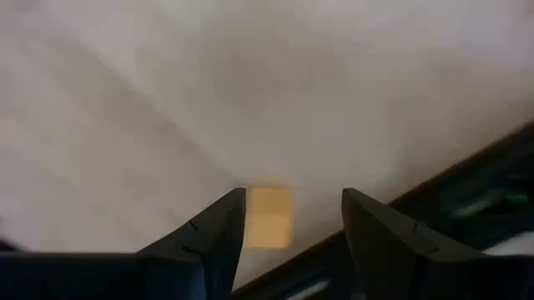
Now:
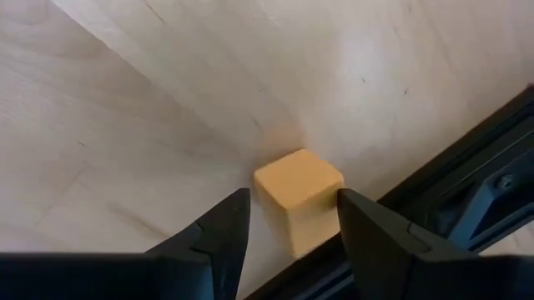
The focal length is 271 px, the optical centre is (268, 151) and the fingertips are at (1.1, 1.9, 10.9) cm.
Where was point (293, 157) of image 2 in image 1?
[272, 190]
